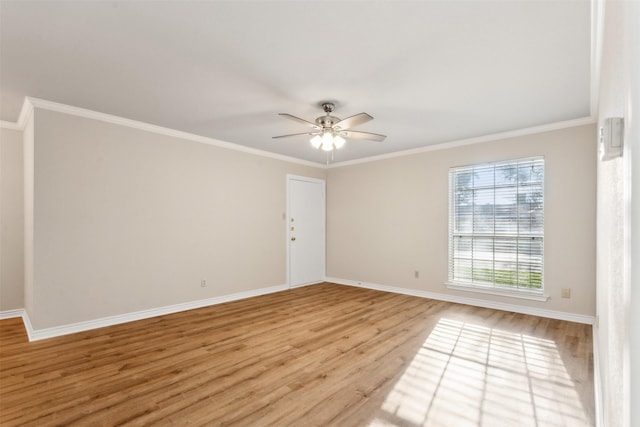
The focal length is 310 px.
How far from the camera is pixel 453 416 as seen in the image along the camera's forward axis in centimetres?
206

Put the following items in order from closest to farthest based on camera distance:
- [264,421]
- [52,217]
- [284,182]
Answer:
[264,421] < [52,217] < [284,182]

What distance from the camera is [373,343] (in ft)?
10.6

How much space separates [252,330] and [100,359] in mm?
1444

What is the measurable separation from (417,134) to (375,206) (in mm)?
1755

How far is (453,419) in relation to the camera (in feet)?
6.65

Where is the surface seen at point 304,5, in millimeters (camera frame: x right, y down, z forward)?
(-95, -1272, 1909)

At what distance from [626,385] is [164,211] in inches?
181

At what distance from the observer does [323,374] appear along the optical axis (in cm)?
257

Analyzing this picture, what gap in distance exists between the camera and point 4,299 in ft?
13.4

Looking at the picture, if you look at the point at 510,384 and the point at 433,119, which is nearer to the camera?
the point at 510,384

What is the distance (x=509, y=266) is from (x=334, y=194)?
3425 millimetres

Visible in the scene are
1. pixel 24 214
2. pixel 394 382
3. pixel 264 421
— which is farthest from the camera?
pixel 24 214

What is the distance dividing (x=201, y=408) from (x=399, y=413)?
133cm

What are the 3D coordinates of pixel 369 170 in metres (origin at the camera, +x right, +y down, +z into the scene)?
(0.95, -0.83, 6.01)

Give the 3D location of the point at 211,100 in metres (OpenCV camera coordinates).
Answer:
(-1.15, -1.20, 3.32)

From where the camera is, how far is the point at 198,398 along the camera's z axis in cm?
223

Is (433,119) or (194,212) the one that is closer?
(433,119)

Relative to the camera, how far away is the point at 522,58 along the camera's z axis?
2.48 m

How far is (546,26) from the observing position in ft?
6.83

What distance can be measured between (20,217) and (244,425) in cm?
440

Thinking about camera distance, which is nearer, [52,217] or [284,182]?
[52,217]

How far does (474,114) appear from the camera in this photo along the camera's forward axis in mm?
3713
